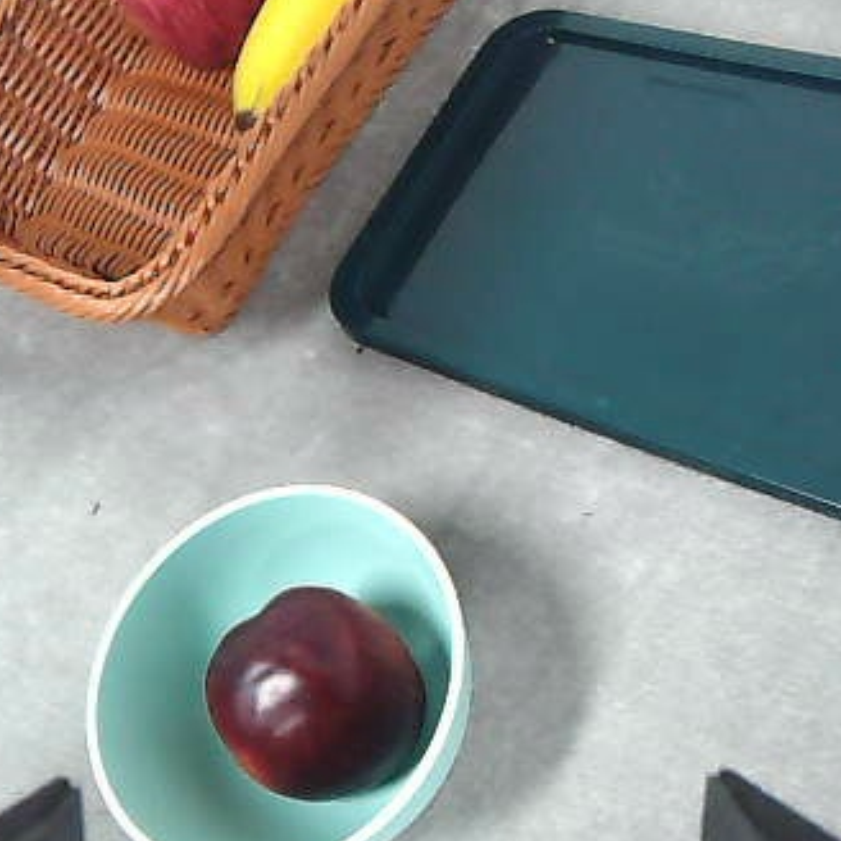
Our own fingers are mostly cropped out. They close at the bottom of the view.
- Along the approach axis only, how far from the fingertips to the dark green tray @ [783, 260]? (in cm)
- Roughly 29.4 centimeters.
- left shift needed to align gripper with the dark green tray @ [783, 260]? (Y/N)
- N.
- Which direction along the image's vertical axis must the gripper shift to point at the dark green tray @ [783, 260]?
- Up.
